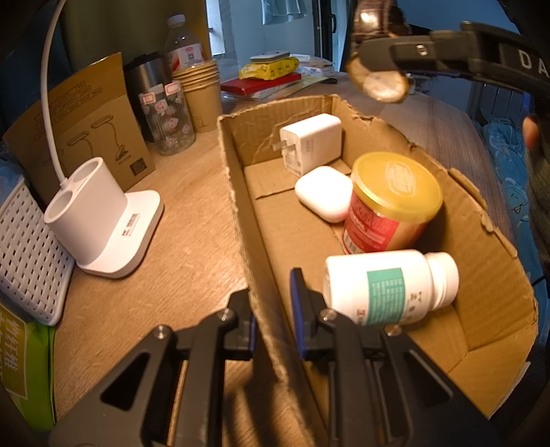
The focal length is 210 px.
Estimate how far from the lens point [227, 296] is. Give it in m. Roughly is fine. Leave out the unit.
0.13
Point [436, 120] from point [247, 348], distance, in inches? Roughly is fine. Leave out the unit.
20
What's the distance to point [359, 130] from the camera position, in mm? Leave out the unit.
167
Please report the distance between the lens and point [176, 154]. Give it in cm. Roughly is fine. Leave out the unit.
27
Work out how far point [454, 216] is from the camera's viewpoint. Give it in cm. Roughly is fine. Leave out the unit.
9
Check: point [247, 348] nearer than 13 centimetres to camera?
Yes
